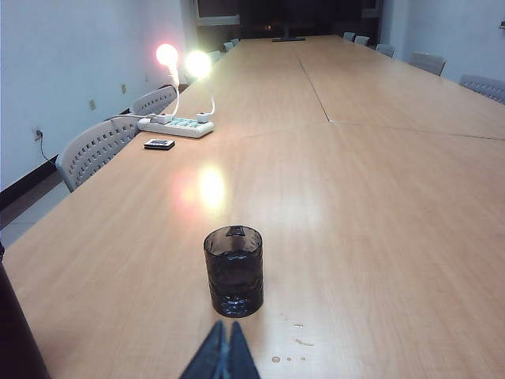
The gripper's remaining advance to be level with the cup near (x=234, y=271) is 10.4 inches.
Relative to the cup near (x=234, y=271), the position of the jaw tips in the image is lower.
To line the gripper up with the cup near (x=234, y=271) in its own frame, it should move 1.0 inches left and 9.4 inches down.
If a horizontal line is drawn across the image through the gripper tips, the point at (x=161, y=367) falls below it.
